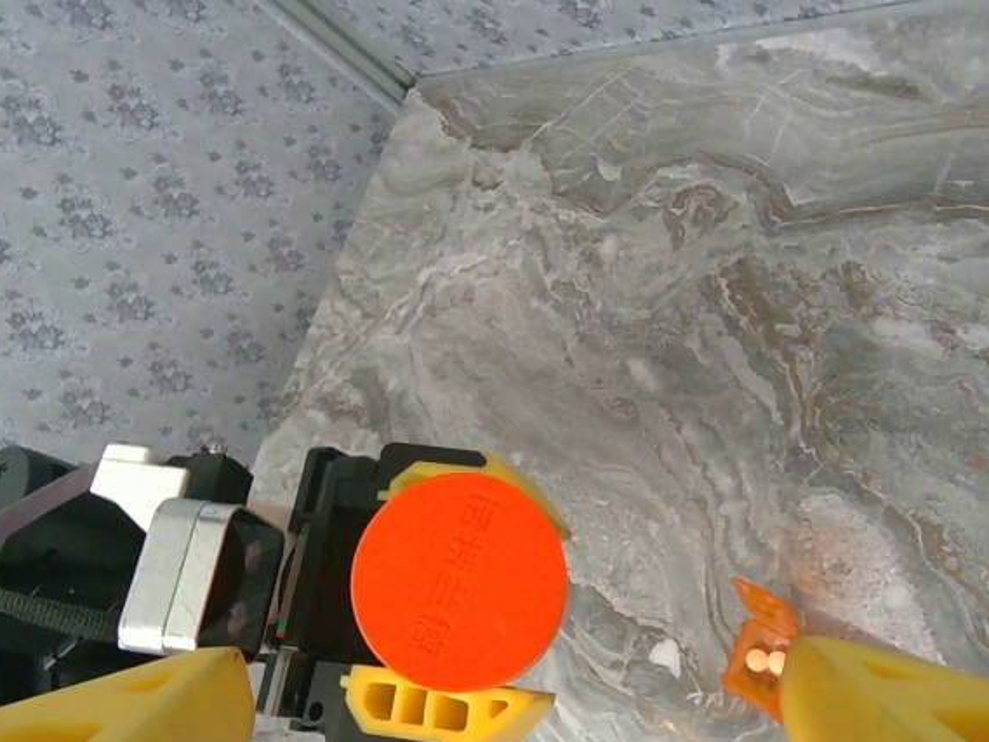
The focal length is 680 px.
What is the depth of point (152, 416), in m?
0.728
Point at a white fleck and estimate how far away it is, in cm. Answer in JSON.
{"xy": [666, 652], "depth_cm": 39.3}
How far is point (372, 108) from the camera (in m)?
0.808
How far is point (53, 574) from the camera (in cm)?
23.0
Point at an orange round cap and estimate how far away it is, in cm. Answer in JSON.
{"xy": [457, 569], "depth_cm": 15.6}
